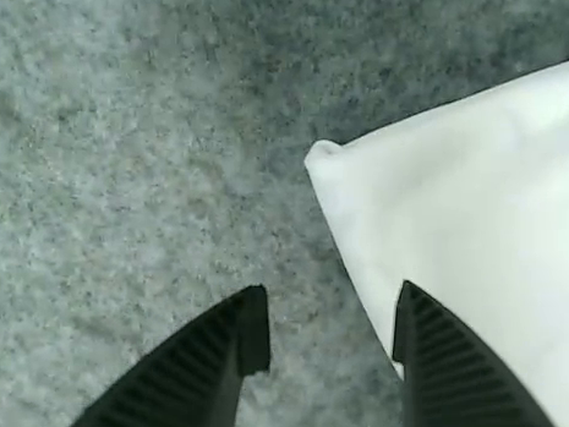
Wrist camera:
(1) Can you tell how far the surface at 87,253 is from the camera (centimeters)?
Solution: Roughly 17.0 cm.
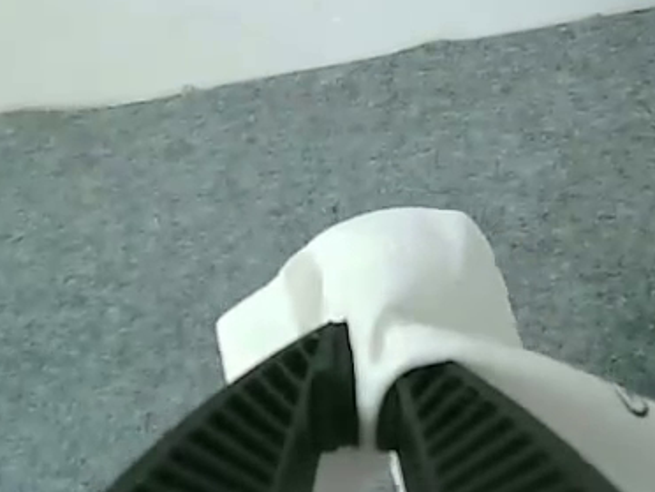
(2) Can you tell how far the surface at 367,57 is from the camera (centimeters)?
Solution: Roughly 54.1 cm.
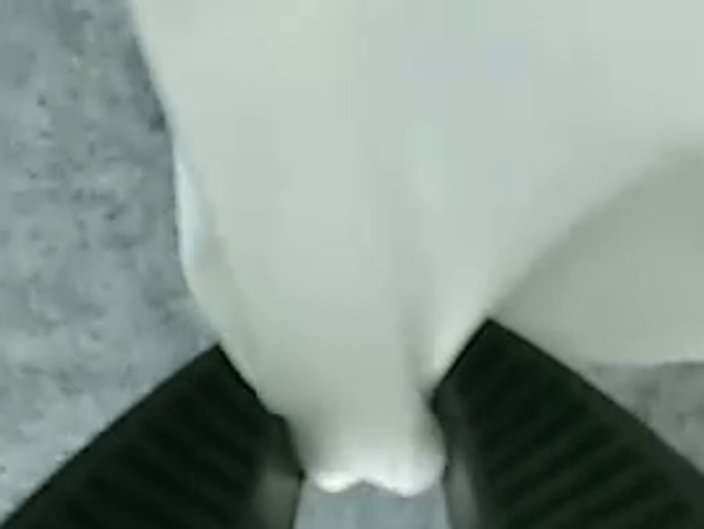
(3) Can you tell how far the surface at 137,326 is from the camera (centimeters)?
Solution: Roughly 15.8 cm.
